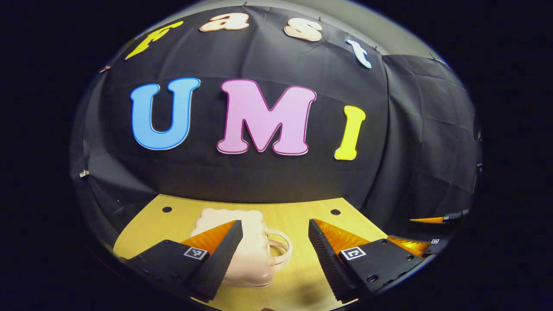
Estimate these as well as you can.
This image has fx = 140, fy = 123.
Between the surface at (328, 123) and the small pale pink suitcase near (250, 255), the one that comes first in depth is the small pale pink suitcase near (250, 255).
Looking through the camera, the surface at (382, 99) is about 56.5 centimeters away.
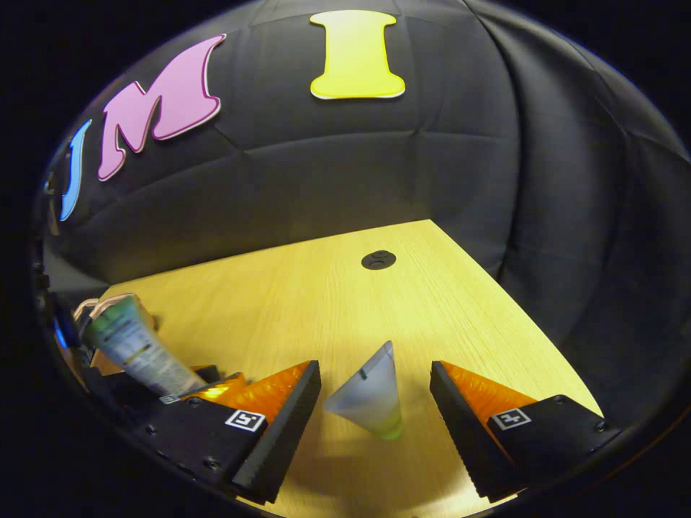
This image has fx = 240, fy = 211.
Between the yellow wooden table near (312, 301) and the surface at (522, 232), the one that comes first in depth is the yellow wooden table near (312, 301).
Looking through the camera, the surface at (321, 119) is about 32.6 centimeters away.
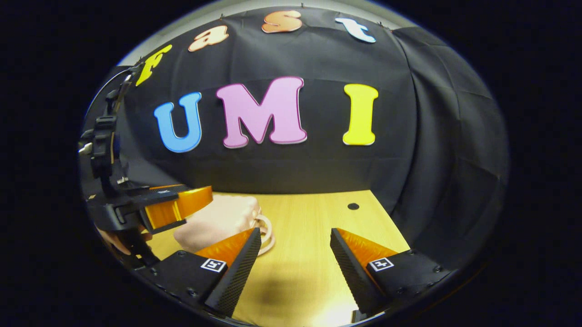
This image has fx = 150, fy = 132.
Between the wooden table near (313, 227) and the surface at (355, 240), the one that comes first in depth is the surface at (355, 240).
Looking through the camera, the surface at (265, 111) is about 53.0 centimeters away.
